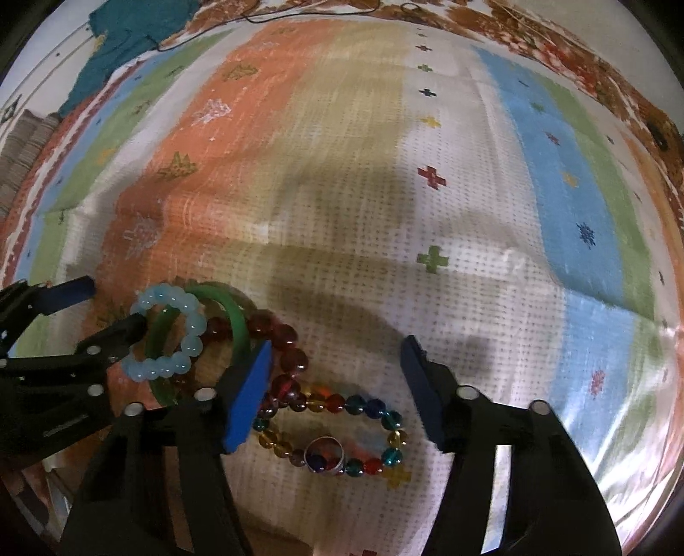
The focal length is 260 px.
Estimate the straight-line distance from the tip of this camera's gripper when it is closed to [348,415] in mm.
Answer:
32

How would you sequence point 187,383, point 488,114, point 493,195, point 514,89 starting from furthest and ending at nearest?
point 514,89, point 488,114, point 493,195, point 187,383

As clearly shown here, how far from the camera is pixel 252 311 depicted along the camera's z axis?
0.13 m

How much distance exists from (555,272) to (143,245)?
27.3 cm

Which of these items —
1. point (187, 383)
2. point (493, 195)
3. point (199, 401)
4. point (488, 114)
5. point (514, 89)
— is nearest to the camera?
point (199, 401)

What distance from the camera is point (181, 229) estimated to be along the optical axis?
14.4cm

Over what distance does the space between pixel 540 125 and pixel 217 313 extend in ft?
1.07

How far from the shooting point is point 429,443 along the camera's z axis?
10.4 centimetres

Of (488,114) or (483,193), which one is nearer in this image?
(483,193)

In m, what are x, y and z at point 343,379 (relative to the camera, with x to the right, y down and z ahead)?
(0.001, 0.047, 0.117)

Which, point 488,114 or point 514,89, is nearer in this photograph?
point 488,114

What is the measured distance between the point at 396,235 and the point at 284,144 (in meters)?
0.10

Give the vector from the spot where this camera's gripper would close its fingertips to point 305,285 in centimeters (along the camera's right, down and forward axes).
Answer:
(-1.9, -3.4, 0.1)

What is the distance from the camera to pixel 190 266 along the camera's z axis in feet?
0.45

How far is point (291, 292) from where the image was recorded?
129mm

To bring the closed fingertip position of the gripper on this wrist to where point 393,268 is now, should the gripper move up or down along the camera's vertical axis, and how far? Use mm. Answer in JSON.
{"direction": "up", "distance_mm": 42}

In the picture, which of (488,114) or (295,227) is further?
(488,114)

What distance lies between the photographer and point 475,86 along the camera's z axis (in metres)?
0.19

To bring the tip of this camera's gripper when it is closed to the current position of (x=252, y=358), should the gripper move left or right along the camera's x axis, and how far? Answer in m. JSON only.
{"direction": "left", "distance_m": 0.036}

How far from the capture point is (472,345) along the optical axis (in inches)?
4.52

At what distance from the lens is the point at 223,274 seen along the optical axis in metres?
0.13

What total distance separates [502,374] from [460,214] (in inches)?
3.61

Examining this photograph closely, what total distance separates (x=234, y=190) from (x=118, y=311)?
0.12 meters

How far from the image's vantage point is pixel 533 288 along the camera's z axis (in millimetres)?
116

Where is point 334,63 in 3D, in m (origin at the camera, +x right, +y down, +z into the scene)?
(-0.007, -0.217, 0.199)

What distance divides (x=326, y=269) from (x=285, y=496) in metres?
0.12

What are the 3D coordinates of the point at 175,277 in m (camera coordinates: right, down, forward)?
(-0.099, -0.001, 0.135)
